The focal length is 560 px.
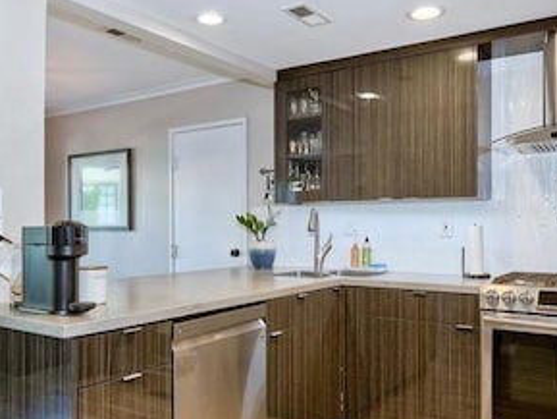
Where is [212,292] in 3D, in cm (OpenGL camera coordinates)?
(-30, -38, -252)

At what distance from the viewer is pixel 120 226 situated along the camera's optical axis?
17.2 feet

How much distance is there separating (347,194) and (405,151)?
0.47 metres

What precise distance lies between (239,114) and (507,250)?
2236mm

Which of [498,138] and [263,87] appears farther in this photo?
[263,87]

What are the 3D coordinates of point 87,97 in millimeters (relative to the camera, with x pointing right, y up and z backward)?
(-1799, 1041, -5271)

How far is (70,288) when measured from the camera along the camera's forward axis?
6.27 feet

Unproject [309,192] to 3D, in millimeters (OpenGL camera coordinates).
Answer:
(207, 115, -3939)

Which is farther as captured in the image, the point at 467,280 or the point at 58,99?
the point at 58,99

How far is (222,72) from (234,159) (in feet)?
2.84

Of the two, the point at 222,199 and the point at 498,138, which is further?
the point at 222,199

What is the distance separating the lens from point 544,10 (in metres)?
3.00

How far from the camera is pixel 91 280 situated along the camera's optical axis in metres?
2.06

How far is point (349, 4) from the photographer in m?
2.91

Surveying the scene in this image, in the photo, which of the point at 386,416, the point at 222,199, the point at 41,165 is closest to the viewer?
the point at 41,165

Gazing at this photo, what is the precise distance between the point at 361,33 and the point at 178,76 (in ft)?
5.91

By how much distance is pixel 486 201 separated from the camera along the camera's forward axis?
352 cm

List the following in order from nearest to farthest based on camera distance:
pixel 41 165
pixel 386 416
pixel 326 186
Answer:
pixel 41 165
pixel 386 416
pixel 326 186

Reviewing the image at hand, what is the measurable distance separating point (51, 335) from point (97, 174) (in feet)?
13.0

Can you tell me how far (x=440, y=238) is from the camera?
369cm

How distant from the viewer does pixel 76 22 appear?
2933 millimetres

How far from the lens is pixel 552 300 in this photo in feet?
8.71

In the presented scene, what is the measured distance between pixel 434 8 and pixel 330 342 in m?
1.86
